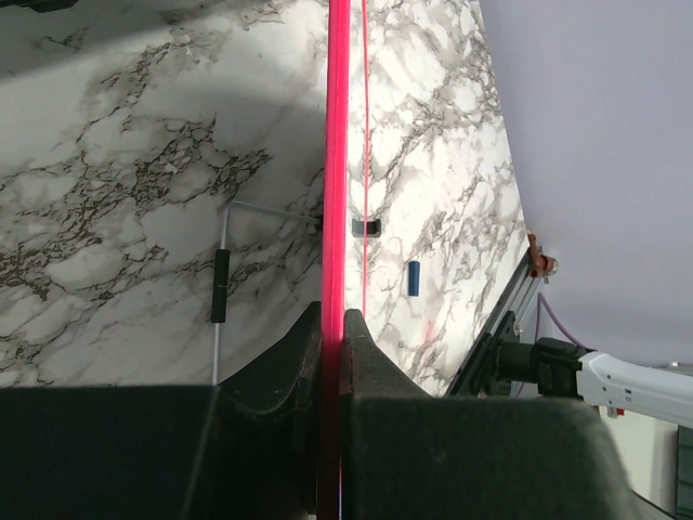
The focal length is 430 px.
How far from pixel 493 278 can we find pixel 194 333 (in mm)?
547

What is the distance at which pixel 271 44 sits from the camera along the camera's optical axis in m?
0.355

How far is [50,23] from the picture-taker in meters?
0.234

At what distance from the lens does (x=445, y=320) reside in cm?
58.2

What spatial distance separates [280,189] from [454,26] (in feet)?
1.453

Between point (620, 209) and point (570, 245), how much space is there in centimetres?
11.6

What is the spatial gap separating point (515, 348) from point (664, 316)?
0.385 meters

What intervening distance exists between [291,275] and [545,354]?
1.460ft

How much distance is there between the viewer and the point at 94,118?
250 millimetres

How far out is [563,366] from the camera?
59.8cm

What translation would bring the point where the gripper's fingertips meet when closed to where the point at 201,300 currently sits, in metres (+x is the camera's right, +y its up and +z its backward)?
(-0.099, -0.007, -0.153)

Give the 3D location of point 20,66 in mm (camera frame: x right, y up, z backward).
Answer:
(-175, 106, -224)

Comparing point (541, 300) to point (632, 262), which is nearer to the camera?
point (632, 262)

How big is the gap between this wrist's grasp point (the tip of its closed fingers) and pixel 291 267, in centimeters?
22.4

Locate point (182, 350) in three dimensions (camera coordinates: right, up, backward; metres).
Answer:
(-0.115, -0.059, -0.290)

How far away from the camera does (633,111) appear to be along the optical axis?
0.682 metres

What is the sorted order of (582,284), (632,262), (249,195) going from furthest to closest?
(582,284) > (632,262) > (249,195)

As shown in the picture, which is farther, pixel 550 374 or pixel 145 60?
pixel 550 374

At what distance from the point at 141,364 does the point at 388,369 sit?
232mm

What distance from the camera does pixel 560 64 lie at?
699mm

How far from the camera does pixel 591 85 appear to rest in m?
0.692

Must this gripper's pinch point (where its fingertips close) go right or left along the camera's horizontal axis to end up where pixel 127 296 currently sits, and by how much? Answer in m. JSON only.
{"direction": "left", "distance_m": 0.132}

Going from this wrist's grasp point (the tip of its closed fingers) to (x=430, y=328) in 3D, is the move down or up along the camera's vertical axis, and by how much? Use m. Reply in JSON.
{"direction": "down", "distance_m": 0.064}

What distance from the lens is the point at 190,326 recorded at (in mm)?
295

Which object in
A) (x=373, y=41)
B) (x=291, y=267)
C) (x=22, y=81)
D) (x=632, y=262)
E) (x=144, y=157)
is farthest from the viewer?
(x=632, y=262)

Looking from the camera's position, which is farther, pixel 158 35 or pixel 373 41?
pixel 373 41

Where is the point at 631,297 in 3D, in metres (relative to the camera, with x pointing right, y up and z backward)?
(0.567, -0.065, -0.842)
